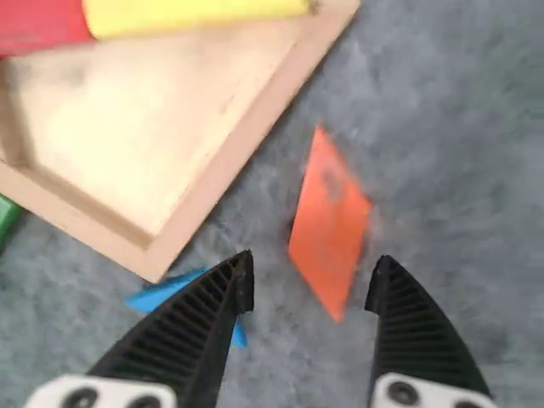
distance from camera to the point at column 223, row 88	13.1 centimeters.
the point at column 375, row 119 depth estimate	13.8 centimeters.
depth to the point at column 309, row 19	12.8 centimeters.
